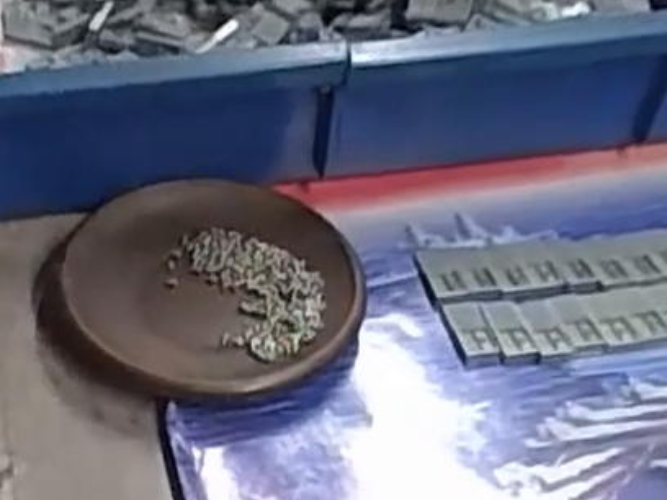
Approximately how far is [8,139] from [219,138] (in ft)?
0.274

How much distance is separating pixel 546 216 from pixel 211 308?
155mm

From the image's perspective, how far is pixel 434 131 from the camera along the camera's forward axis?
1.588 feet

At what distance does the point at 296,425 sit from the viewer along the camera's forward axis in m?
0.397

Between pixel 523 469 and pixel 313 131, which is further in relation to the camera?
pixel 313 131

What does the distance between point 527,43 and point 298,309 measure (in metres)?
0.137

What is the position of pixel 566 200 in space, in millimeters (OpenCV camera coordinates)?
(99, -21, 502)

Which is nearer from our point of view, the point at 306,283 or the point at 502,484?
the point at 502,484

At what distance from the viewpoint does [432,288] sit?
455mm

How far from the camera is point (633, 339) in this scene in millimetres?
444

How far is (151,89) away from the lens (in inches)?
16.40

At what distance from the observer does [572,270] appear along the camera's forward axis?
46.5 centimetres

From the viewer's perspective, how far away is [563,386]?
0.423m

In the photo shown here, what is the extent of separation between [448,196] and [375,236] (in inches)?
1.73

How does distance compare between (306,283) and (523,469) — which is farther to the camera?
(306,283)

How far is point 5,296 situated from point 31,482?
9.4cm

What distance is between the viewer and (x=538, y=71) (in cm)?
46.5

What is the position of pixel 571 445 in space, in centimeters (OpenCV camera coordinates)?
(8.2, 6.9, 40.6)

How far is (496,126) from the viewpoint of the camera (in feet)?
1.610

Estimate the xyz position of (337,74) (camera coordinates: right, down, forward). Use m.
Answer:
(0.001, -0.067, 0.436)

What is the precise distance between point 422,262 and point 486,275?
0.026m
